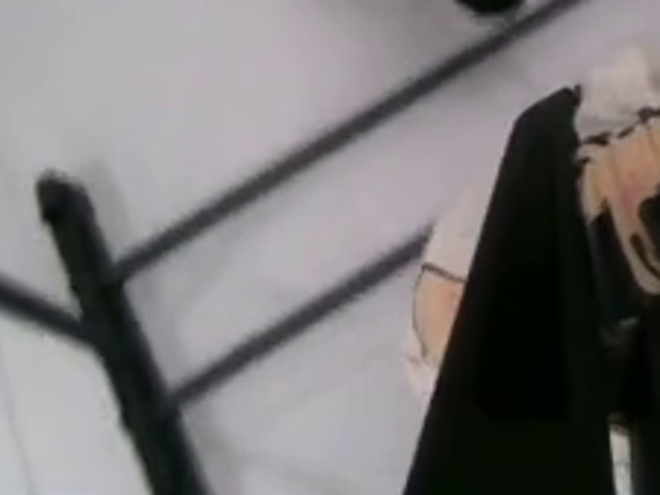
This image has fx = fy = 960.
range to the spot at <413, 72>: 934 mm.
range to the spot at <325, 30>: 981 mm.
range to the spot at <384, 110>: 924 mm.
